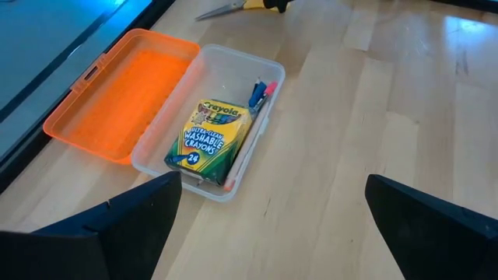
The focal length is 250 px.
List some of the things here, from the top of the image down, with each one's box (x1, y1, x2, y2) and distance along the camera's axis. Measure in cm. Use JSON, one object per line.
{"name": "blue pen", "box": [248, 82, 267, 107], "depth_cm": 36.3}
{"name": "yellow green crayon box", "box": [164, 100, 252, 185], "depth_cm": 30.1}

